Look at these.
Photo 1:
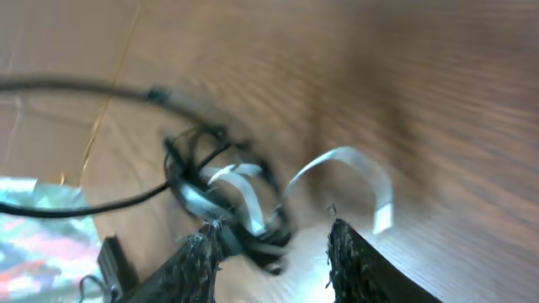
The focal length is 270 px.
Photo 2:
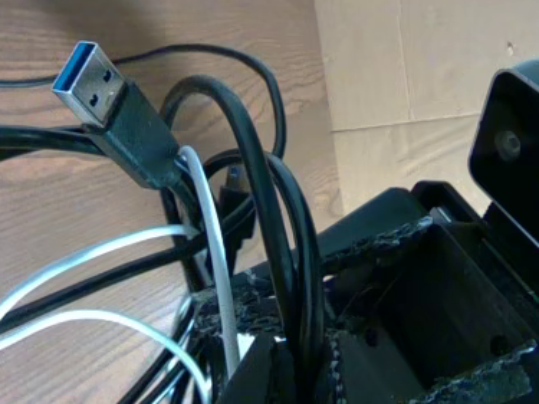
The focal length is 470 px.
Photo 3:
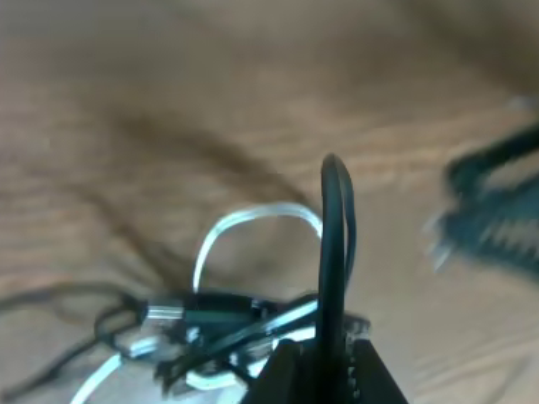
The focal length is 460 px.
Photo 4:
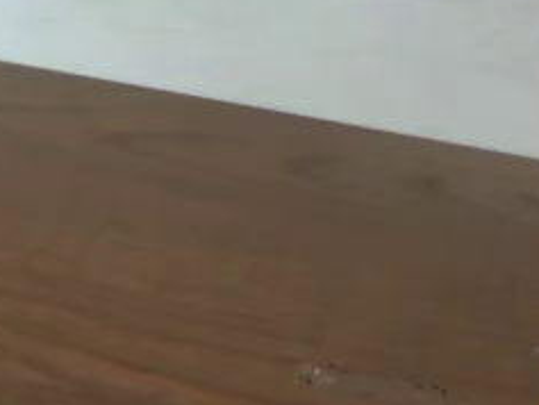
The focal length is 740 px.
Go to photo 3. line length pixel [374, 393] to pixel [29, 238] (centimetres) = 31
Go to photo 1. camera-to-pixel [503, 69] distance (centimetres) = 20
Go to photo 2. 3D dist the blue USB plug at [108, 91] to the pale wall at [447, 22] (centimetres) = 89
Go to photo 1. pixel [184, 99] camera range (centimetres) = 51
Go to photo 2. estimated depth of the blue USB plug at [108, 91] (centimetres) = 12
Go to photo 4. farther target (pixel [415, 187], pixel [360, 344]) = pixel [415, 187]
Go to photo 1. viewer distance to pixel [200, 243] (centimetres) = 8
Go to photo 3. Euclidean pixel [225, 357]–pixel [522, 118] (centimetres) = 35
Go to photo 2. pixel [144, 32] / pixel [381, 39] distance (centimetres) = 57
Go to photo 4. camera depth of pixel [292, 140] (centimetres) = 58
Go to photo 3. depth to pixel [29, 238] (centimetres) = 32
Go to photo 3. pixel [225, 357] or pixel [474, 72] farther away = pixel [474, 72]
